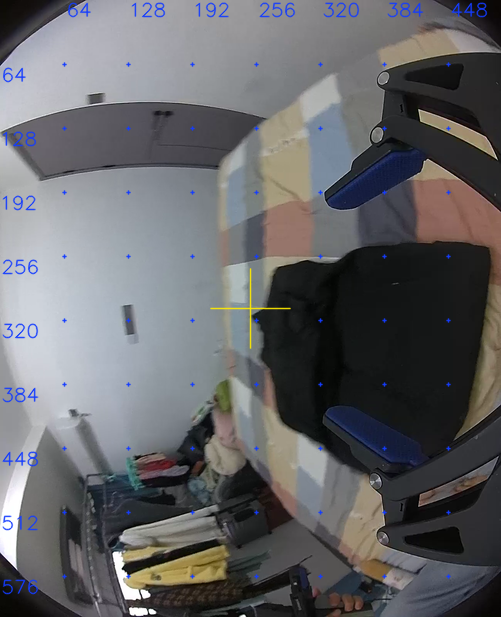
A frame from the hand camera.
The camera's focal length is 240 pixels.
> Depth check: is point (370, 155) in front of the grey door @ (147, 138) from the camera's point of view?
yep
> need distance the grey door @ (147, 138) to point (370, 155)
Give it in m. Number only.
1.82
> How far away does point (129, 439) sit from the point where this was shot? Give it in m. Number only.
1.87
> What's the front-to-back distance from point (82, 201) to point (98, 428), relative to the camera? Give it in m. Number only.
0.28
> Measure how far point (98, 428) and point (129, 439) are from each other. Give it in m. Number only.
0.35
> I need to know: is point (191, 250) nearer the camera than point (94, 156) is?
nope
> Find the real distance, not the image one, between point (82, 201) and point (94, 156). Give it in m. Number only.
0.41
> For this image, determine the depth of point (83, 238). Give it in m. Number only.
1.50
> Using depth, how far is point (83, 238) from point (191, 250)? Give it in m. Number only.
0.99
